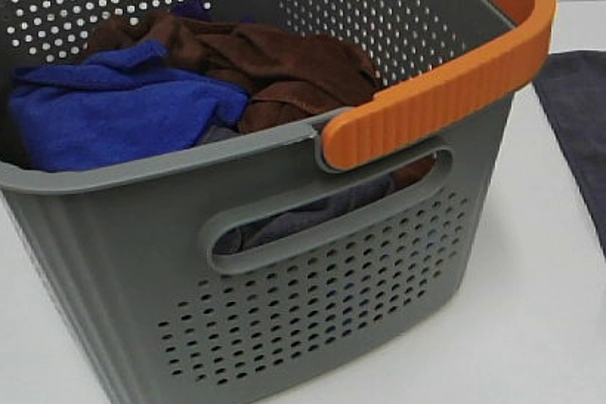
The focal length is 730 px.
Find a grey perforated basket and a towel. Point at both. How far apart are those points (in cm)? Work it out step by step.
Grey perforated basket: pixel (189, 332), depth ≈ 33.4 cm
Towel: pixel (117, 108), depth ≈ 45.9 cm
Difference across the image ≈ 14.9 cm
Depth difference = 45.9 - 33.4 = 12.5 cm
Total distance = √(difference across the image² + depth difference²) = √(14.9² + 12.5²) = 19.4 cm
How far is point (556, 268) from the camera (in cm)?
47.8
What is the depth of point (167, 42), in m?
0.50
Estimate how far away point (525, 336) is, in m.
0.44
